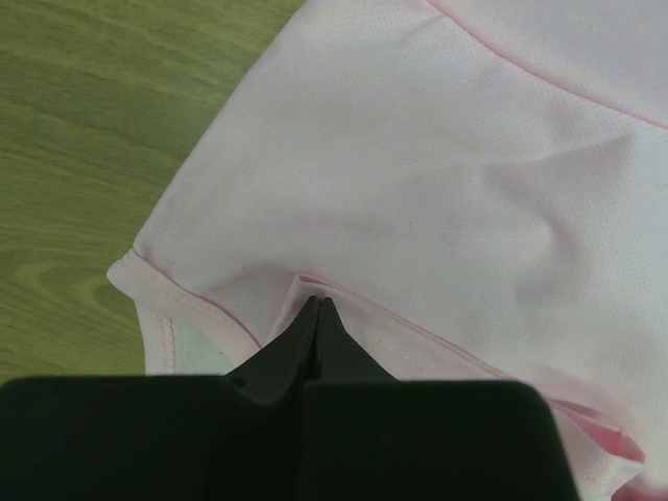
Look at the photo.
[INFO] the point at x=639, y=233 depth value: 0.144 m
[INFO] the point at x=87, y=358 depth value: 0.165 m
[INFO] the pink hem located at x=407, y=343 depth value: 0.158 m
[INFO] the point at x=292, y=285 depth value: 0.152 m
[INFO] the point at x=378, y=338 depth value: 0.158 m
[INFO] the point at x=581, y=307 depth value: 0.147 m
